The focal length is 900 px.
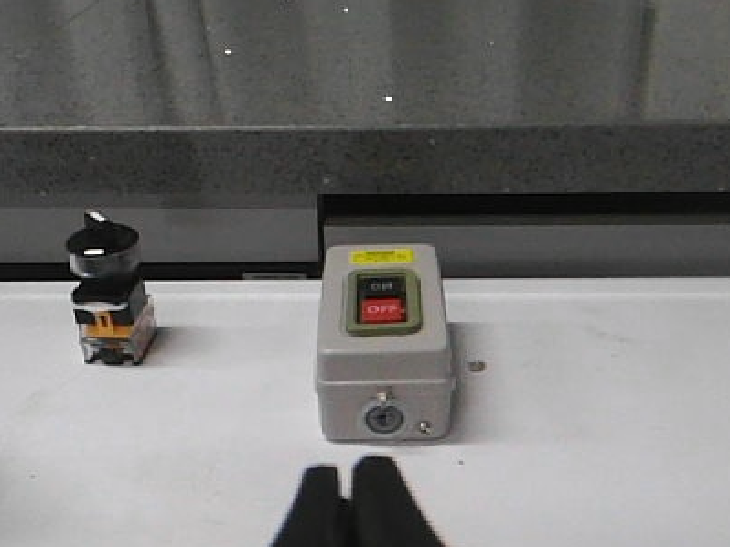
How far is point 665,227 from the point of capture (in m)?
0.517

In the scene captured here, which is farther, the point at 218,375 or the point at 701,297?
the point at 701,297

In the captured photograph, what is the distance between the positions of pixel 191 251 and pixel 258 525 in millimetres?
221

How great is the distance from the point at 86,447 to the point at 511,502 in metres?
0.187

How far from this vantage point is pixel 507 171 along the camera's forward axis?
48.8cm

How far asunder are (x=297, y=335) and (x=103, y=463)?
0.423 ft

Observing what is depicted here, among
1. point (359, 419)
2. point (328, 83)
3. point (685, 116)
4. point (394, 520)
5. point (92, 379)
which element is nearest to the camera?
point (394, 520)

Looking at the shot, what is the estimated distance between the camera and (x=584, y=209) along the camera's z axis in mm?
518

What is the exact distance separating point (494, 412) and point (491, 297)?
0.107m

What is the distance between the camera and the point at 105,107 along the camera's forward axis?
52.2cm

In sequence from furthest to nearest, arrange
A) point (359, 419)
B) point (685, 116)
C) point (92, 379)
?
1. point (685, 116)
2. point (92, 379)
3. point (359, 419)

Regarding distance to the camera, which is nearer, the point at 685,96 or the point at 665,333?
the point at 665,333

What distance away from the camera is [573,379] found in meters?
0.438

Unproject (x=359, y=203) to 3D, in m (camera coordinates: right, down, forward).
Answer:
(-0.003, -0.040, 0.523)

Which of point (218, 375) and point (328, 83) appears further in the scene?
point (328, 83)

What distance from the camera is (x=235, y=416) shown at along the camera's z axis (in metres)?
0.418

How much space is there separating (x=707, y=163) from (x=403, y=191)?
0.160 m

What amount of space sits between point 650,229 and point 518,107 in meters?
0.103

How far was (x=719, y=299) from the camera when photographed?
503 millimetres

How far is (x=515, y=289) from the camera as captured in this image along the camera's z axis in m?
0.518

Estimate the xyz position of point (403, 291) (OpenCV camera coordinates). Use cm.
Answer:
(1.8, 0.8, 41.4)

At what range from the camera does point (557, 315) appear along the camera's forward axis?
19.38 inches

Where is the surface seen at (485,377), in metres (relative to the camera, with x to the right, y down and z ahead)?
(0.059, 0.051, 0.441)
